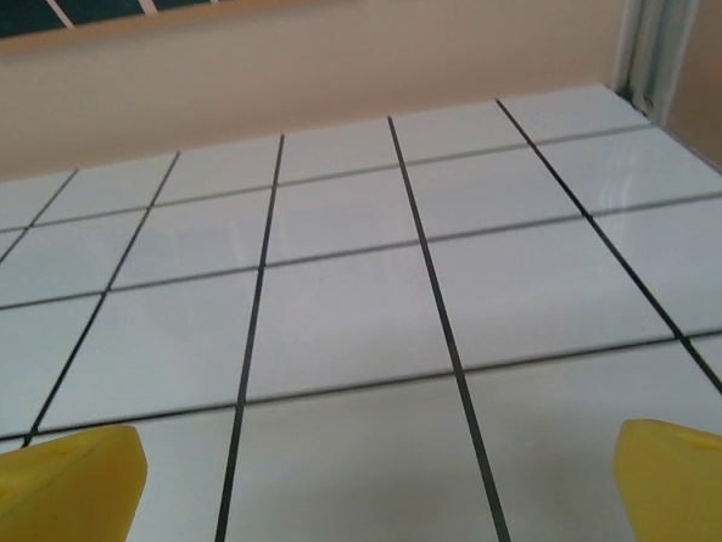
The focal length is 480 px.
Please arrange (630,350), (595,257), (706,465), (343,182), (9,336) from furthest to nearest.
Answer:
(343,182) > (9,336) > (595,257) > (630,350) > (706,465)

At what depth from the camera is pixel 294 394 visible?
8.62 inches

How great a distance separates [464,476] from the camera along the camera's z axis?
0.581 ft

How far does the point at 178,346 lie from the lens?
0.253m

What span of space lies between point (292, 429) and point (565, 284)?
0.153 metres

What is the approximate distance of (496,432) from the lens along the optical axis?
0.619 ft

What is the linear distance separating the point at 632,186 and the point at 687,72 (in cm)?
19.4

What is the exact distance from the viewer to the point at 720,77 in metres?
0.373

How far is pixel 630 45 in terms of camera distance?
1.448 feet

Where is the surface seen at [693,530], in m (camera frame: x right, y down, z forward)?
(0.050, 0.039, 0.071)

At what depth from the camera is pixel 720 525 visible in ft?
0.217

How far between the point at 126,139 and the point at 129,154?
14 mm

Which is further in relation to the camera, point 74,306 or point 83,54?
point 83,54

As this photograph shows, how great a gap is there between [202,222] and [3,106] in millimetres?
267

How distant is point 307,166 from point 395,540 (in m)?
0.295

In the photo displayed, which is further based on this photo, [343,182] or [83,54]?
[83,54]

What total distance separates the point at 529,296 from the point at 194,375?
0.172 metres

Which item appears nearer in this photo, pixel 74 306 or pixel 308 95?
pixel 74 306

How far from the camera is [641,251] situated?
0.256 m

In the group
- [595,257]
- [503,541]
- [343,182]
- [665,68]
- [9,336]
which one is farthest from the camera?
[665,68]

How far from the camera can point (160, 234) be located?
34.4 centimetres

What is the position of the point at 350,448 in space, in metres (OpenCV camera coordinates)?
(-0.004, 0.071, 0.193)

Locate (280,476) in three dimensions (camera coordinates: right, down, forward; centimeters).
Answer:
(-3.2, 8.1, 18.8)
